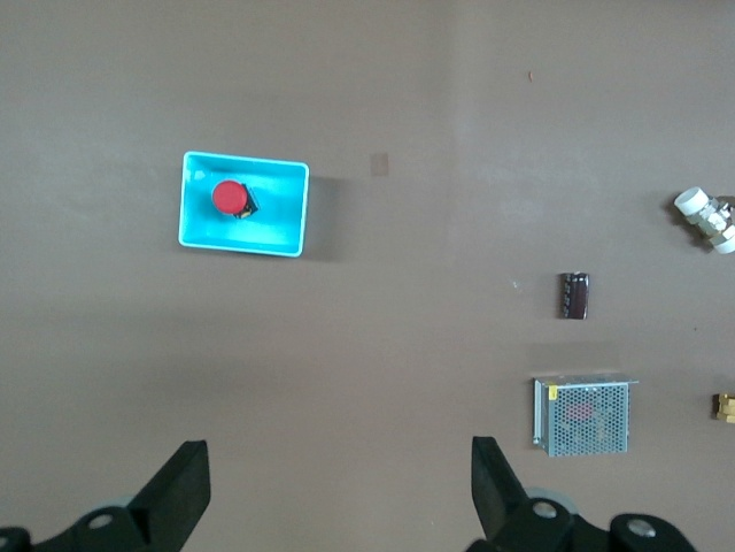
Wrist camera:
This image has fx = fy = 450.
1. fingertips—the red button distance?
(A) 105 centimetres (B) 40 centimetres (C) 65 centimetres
B
